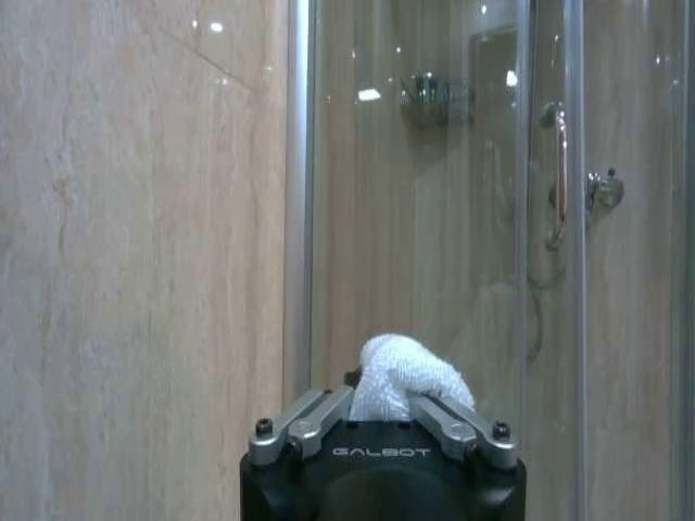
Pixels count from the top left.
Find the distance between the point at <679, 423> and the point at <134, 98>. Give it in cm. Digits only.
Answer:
148.0
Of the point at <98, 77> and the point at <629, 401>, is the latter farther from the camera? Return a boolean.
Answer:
True
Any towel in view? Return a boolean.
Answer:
True
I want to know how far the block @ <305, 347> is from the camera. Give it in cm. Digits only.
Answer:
Block not found
